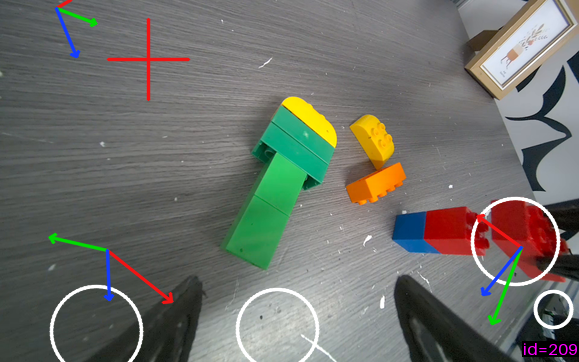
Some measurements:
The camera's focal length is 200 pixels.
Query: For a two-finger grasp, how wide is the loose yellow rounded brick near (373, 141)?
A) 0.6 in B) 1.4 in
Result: B)
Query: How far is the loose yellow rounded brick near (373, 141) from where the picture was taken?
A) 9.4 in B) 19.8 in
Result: A)
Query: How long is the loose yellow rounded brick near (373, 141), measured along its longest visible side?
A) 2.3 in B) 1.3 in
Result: A)
